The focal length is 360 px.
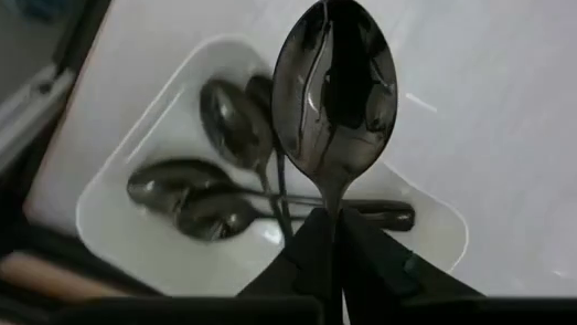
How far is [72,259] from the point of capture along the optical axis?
0.260 meters

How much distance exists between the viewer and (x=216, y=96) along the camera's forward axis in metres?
0.237

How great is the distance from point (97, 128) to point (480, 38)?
30.1 centimetres

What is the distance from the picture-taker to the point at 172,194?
0.245m

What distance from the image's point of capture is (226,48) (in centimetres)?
26.0

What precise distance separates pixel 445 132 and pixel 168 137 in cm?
21.9

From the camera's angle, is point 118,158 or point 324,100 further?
point 118,158

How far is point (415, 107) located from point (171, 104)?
0.188m

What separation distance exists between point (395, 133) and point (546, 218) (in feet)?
0.540

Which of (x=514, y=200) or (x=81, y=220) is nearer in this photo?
(x=81, y=220)

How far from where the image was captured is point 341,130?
103mm

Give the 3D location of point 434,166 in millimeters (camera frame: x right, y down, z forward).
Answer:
(121, 3, 292)

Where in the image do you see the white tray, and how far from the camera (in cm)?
(125,170), 26.8 cm

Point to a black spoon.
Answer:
(337, 87)

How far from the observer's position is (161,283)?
9.80 inches

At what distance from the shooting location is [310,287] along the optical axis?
6.0 centimetres

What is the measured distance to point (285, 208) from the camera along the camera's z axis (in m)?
0.267

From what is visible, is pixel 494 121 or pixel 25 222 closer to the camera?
pixel 25 222

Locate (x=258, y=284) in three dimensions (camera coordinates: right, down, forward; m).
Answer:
(-0.005, 0.021, 0.062)
